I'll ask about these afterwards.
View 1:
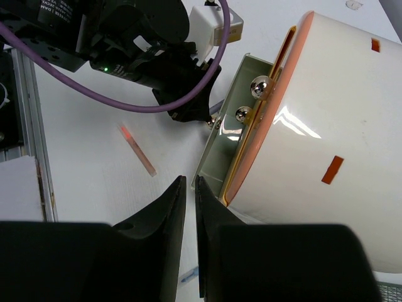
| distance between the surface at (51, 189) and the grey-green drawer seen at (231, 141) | 333 millimetres |
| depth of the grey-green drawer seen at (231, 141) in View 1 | 338 millimetres |
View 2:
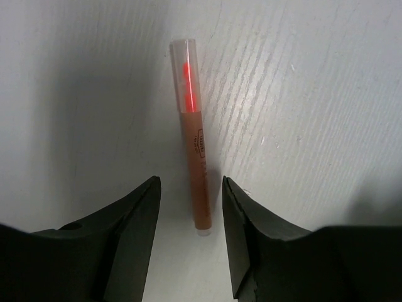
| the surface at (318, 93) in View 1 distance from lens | 185 millimetres |
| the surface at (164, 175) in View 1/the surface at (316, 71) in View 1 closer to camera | the surface at (316, 71) in View 1 |
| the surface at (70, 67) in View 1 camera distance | 261 millimetres |
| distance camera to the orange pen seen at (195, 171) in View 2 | 152 millimetres |
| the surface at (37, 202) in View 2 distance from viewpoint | 156 millimetres |
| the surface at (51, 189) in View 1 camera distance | 434 millimetres |
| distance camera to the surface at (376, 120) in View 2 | 161 millimetres |
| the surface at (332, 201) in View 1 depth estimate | 194 millimetres |
